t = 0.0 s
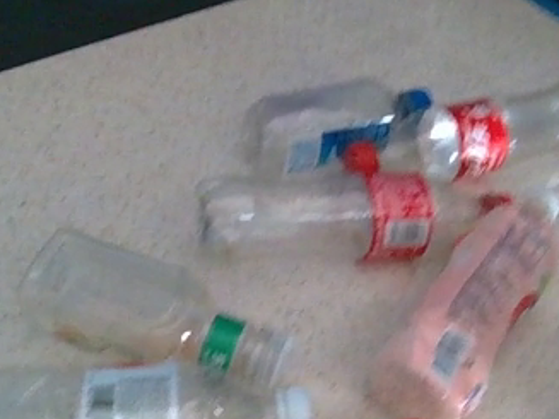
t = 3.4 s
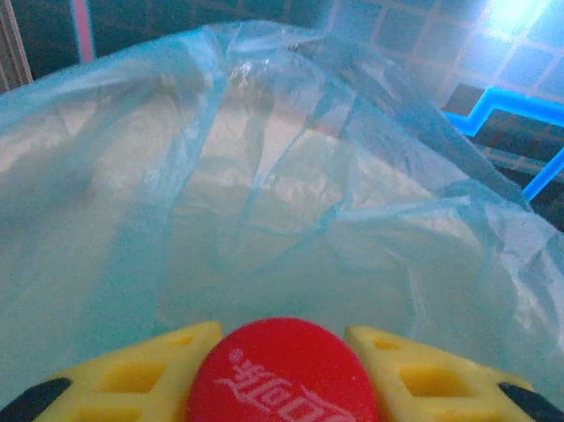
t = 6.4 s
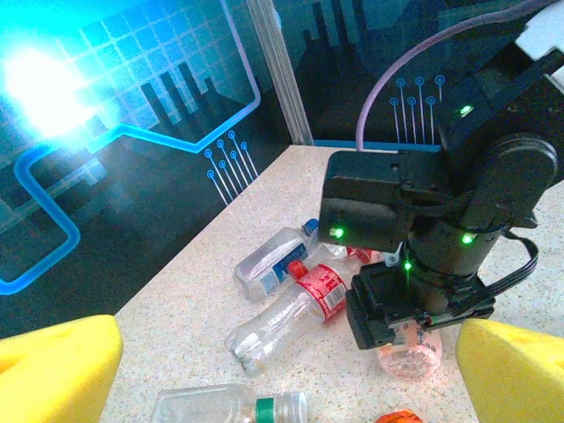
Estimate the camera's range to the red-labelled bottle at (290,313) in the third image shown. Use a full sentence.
The red-labelled bottle at (290,313) in the third image shown lies at roughly 16.7 in from the camera.
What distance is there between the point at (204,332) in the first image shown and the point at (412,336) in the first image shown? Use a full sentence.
The point at (412,336) in the first image shown lies at a distance from the point at (204,332) in the first image shown of about 4.8 in.
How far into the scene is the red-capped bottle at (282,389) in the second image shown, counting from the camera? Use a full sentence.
As far as I can tell, the red-capped bottle at (282,389) in the second image shown is 2.4 in from the camera.
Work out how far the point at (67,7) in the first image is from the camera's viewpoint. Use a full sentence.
The estimated depth of the point at (67,7) in the first image from the camera is 24.4 in.
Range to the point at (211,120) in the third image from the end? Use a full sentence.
The depth at the point at (211,120) in the third image from the end is 23.3 in.
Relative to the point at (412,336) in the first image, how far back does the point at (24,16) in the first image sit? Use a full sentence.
Along the optical axis, the point at (24,16) in the first image is offset behind the point at (412,336) in the first image by 8.8 in.
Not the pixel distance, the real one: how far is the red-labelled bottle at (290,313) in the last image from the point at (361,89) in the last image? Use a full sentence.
The real-world distance between the red-labelled bottle at (290,313) in the last image and the point at (361,89) in the last image is approximately 20.2 in.
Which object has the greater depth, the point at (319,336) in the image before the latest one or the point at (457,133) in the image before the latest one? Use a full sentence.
From the camera's viewpoint, the farther of the point at (319,336) in the image before the latest one and the point at (457,133) in the image before the latest one is the point at (457,133) in the image before the latest one.
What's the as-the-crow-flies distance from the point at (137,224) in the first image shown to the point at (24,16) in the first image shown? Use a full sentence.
The point at (137,224) in the first image shown and the point at (24,16) in the first image shown are 9.4 in apart.
